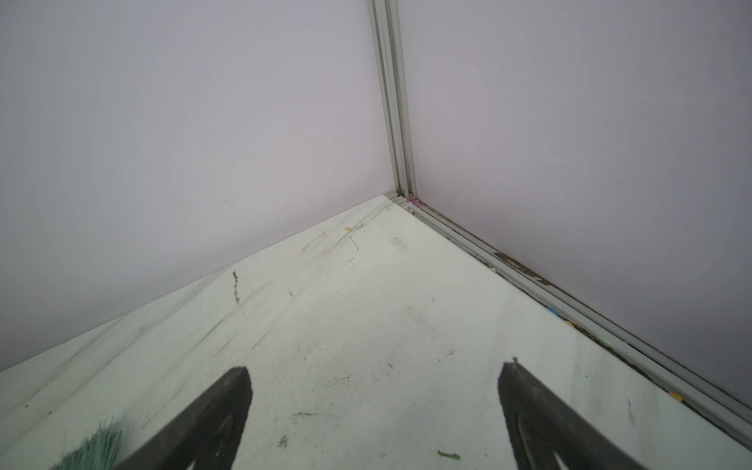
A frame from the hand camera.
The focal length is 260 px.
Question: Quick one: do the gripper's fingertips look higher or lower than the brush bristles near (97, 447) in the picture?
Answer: The gripper's fingertips are higher in the picture.

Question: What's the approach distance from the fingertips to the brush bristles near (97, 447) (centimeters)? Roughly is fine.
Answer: 6 cm along the approach axis.

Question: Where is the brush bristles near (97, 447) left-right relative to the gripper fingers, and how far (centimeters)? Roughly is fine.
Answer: For the brush bristles near (97, 447): 23 cm left.

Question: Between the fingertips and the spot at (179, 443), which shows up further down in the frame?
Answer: In the frame, the spot at (179, 443) appears further down.

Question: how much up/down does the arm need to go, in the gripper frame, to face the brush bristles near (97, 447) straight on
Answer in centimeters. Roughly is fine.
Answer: Shift 17 cm down to line up.

